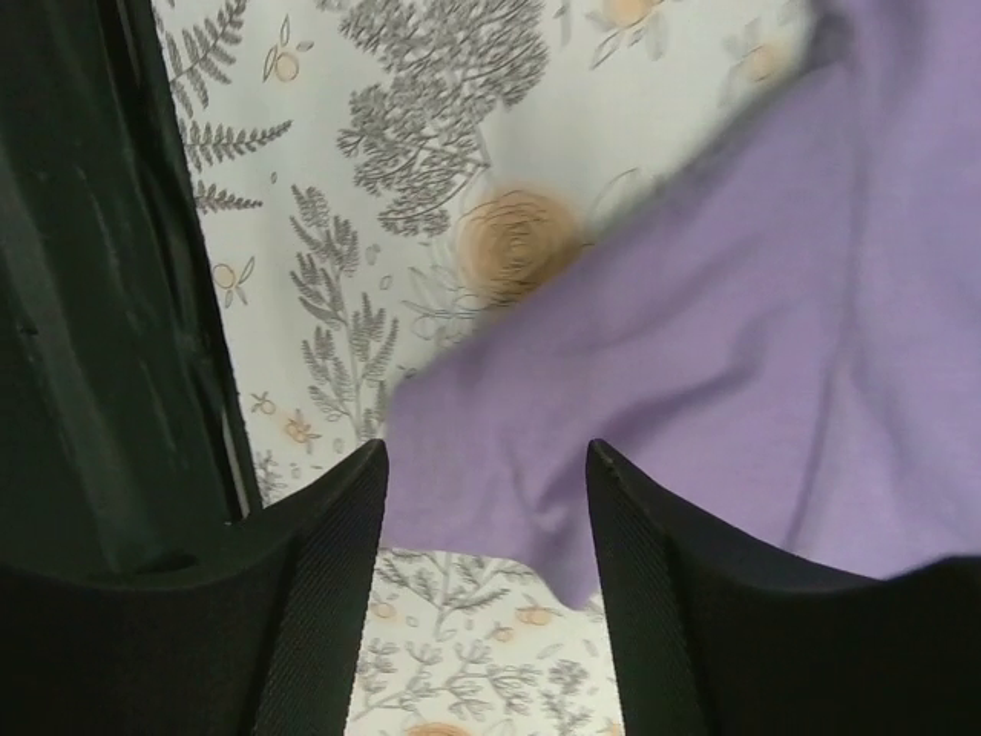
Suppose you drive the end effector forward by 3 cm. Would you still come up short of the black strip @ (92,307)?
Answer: Yes
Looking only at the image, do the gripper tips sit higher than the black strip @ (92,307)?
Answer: No
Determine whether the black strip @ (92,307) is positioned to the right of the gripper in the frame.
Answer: No
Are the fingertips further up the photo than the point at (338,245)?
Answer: No
